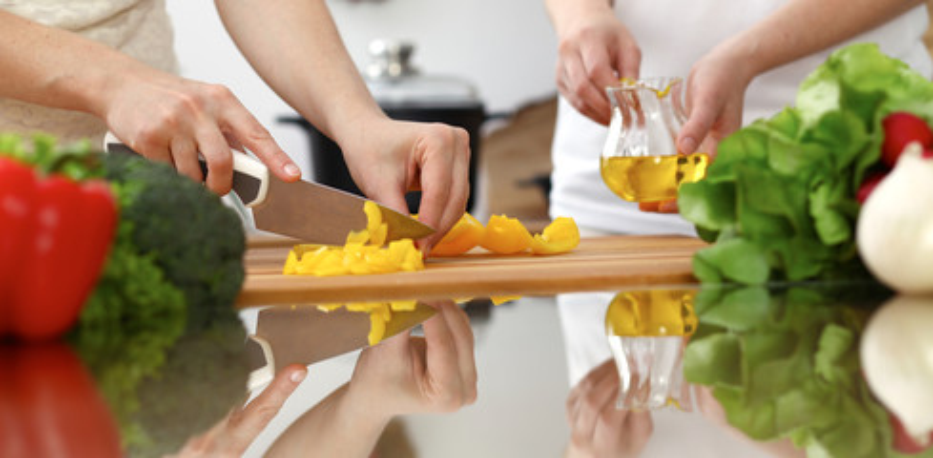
How long does the knife @ (304, 203) measure from end to end, in m? Leave out the unit. Answer: 0.27
Does the knife @ (304, 203) have a width larger than 0.1 meters? Answer yes or no. Answer: no
Tell me how far into the scene the green vegetable @ (182, 233) sits, measured from the camera. Answer in m. Leave out the unit. Answer: 1.21
What depth would a depth sensor at the camera report for the knife @ (304, 203), in m? Leave out the unit. Answer: 1.51
